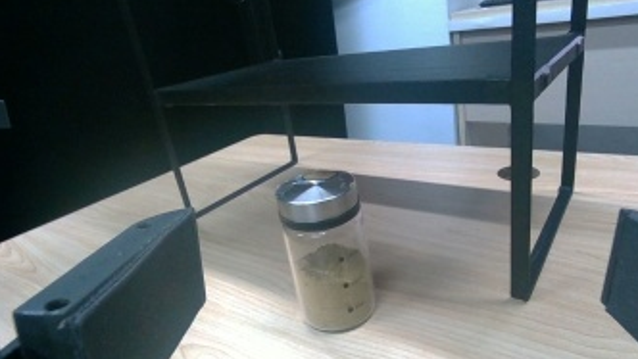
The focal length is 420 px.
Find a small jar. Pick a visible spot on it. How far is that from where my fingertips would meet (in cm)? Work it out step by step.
Where the fingertips would meet: pixel (397, 226), depth ≈ 11.2 cm
Small jar: pixel (329, 252), depth ≈ 36.2 cm
Forward = object depth - fingertip depth = 36.2 - 11.2 = 25.0 cm
Right of the fingertips ≈ -3.8 cm
Down from the fingertips ≈ 4.1 cm
Straight-line distance = √(forward² + right² + down²) = √(25.0² + (-3.8)² + 4.1²) = 25.6 cm
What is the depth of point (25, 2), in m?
1.114
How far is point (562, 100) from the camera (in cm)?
156.8
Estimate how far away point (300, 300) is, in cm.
39.5
